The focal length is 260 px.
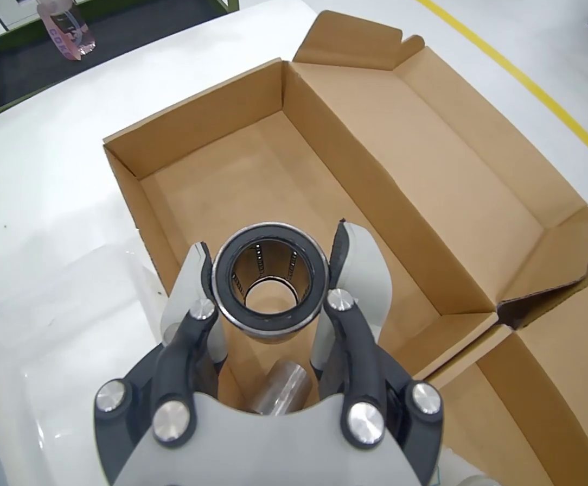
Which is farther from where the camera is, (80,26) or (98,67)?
(80,26)

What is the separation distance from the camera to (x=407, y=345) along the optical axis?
240mm

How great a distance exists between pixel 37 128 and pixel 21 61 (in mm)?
608

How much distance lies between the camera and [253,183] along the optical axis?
0.298m

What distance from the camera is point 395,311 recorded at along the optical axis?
0.846 feet

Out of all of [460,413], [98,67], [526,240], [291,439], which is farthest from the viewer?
[98,67]

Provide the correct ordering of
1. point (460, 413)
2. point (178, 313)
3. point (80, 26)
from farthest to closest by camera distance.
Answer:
point (80, 26) → point (460, 413) → point (178, 313)

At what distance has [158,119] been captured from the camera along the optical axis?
0.816 ft

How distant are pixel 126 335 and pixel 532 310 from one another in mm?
349

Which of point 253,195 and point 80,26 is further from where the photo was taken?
point 80,26

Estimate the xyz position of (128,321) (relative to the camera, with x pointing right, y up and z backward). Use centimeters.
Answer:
(-16.7, -7.9, -24.7)

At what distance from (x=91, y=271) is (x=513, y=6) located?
8.510ft

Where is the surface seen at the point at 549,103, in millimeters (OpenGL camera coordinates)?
(1299, 704, -1259)

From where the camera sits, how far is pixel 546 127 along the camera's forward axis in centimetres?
120.6

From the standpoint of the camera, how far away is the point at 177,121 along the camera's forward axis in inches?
10.33

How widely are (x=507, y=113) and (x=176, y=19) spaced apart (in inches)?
57.45

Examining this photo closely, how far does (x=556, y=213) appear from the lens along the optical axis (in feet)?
1.015

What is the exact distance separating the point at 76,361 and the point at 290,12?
56.0cm

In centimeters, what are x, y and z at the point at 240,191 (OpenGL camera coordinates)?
(-6.4, 5.9, -29.4)

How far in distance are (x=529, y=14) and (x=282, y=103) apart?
2.333m

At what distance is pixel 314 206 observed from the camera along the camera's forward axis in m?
0.291

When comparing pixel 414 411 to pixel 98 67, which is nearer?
pixel 414 411

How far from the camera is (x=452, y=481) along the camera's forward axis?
147mm
